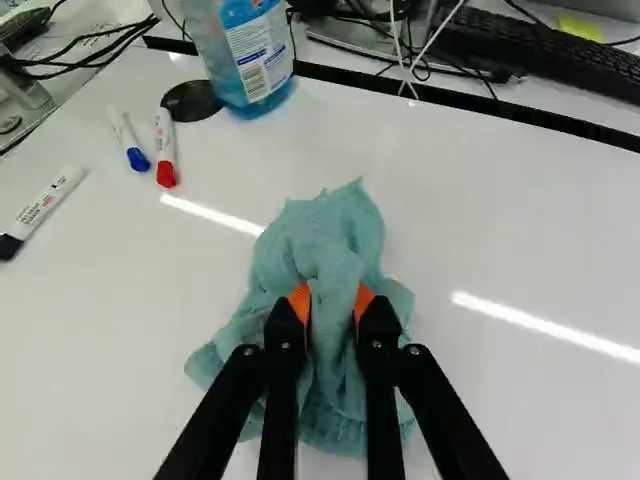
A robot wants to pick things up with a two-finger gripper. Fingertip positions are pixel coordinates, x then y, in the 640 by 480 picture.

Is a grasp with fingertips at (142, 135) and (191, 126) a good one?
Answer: Yes

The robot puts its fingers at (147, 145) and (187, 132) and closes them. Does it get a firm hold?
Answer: Yes

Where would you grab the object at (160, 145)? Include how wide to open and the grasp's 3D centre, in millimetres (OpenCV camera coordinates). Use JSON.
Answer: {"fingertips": [[151, 151], [183, 144]], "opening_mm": 37, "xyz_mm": [-192, -120, 281]}

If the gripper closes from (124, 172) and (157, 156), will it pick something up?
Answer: No

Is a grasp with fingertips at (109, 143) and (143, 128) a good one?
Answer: Yes

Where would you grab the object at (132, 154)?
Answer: [[112, 146], [143, 132]]

